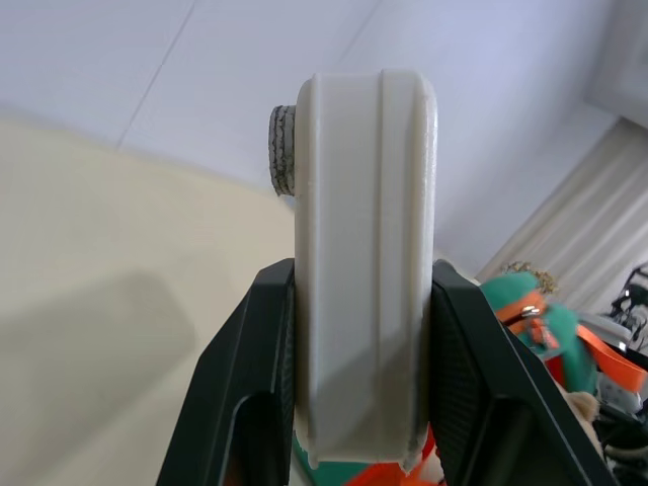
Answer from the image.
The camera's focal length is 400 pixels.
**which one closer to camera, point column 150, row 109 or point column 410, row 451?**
point column 410, row 451

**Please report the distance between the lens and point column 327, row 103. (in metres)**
~0.079 meters

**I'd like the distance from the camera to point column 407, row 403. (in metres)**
~0.074 meters

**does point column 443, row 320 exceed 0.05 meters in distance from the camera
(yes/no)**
yes

